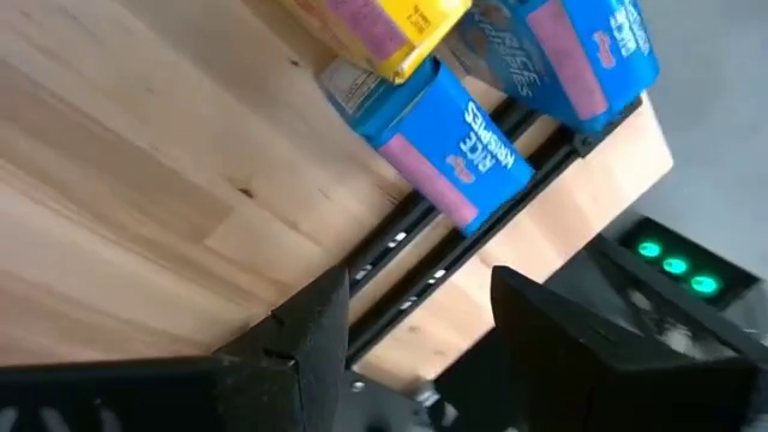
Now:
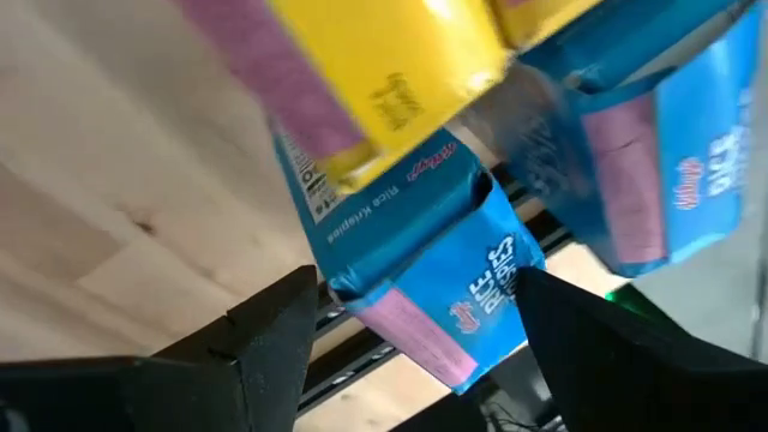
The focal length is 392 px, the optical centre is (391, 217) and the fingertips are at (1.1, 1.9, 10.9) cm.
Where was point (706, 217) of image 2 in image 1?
[629, 74]
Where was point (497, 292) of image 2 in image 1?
[487, 155]
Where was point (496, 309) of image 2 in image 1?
[489, 170]
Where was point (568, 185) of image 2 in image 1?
[538, 79]
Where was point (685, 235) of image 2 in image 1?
[617, 89]
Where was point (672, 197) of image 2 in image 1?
[598, 61]
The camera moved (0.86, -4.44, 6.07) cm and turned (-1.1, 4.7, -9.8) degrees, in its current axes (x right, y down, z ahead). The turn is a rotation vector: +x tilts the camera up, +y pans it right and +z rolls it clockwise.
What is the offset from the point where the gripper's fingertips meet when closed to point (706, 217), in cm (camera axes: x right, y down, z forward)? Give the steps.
In image 1: (629, 74)
Lens distortion: small
Without the rotation = (629, 74) rotated by (1.1, -4.7, 9.8) degrees = (609, 111)
Parallax in y = 111 − 217 = -106 px
Pixels from centre = 111 − 217 = -106 px
Depth = (focal length × move down − pixels from centre × move ahead) / parallax = (392 × (-4.44) − (-106) × 6.07) / (-106) = (-1740.48 − (-643.42)) / (-106) = -1097.06 / (-106) = 10.3 cm
Right of the camera = (x − centre x) × depth / focal length = (706 − 391) × 10.3 / 392 = 8.3 cm
Down from the camera = (y − centre y) × depth / focal length = (217 − 217) × 10.3 / 392 = 0.0 cm
Offset = (right, down, depth) − fingertips = (8.3, 0.0, 10.3) − (1.1, 1.9, 10.9) = (7.2, -1.9, -0.6) cm
If I closed now, would that point be between the fingertips? no
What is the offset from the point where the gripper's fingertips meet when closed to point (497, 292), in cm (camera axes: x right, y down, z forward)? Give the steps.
In image 1: (487, 155)
Lens distortion: small
Without the rotation = (487, 155) rotated by (1.1, -4.7, 9.8) degrees = (463, 163)
Parallax in y = 163 − 292 = -129 px
Pixels from centre = 163 − 217 = -54 px
Depth = (focal length × move down − pixels from centre × move ahead) / parallax = (392 × (-4.44) − (-54) × 6.07) / (-129) = (-1740.48 − (-327.78)) / (-129) = -1412.7 / (-129) = 11.0 cm
Right of the camera = (x − centre x) × depth / focal length = (497 − 391) × 11.0 / 392 = 3.0 cm
Down from the camera = (y − centre y) × depth / focal length = (292 − 217) × 11.0 / 392 = 2.1 cm
Offset = (right, down, depth) − fingertips = (3.0, 2.1, 11.0) − (1.1, 1.9, 10.9) = (1.9, 0.2, 0.1) cm
If I closed now, would that point be between the fingertips? yes
